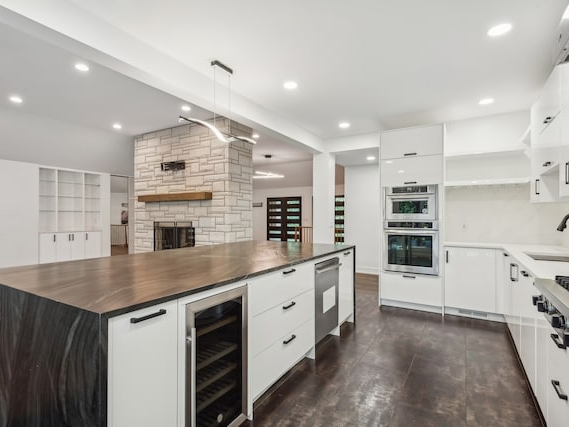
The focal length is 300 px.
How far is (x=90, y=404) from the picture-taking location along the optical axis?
986 millimetres

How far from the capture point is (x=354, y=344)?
2.88 m

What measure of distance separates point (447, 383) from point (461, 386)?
87 mm

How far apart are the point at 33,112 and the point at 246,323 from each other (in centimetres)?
506

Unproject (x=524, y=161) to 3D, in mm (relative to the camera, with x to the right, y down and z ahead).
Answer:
(3014, -654, 3904)

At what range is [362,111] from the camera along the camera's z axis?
4047 millimetres

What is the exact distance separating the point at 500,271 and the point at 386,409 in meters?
2.45

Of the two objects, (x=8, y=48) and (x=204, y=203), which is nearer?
(x=8, y=48)

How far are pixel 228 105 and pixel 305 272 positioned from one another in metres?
2.06

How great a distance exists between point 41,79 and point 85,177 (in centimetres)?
384

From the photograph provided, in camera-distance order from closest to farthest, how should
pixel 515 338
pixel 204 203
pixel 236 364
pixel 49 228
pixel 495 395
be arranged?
pixel 236 364, pixel 495 395, pixel 515 338, pixel 204 203, pixel 49 228

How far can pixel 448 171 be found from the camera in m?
4.30

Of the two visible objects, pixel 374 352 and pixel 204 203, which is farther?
pixel 204 203

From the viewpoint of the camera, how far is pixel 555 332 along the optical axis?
143cm

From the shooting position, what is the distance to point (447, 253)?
3.78 meters

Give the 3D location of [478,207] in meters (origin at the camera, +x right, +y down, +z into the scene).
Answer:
(2.57, -0.08, 4.11)

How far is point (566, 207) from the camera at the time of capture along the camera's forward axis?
347 centimetres

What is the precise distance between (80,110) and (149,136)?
4.19 feet

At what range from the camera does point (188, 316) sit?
1.31 m

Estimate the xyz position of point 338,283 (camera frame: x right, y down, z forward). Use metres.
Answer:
(0.54, 0.70, 3.05)

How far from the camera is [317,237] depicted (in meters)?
5.40

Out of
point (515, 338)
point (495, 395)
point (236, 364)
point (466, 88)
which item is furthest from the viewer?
point (466, 88)

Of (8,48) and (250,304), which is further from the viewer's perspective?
(8,48)
